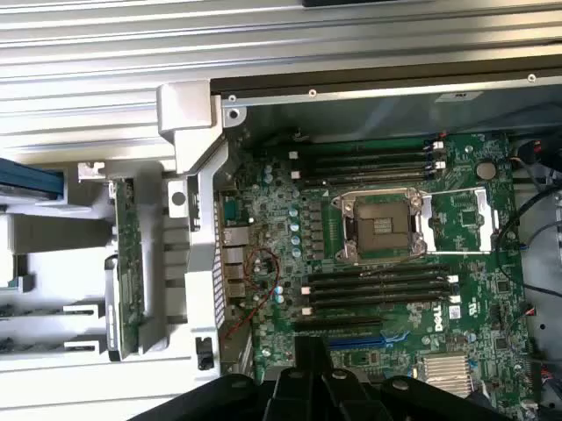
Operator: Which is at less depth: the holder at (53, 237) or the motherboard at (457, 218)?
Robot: holder
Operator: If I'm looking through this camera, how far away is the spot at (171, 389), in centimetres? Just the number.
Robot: 37.1
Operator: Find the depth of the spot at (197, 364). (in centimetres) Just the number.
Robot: 20.7
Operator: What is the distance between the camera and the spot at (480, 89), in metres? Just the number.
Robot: 0.222
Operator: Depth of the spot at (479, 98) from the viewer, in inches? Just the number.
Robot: 10.5
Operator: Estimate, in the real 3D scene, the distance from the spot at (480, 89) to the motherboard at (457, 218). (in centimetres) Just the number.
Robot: 17.4
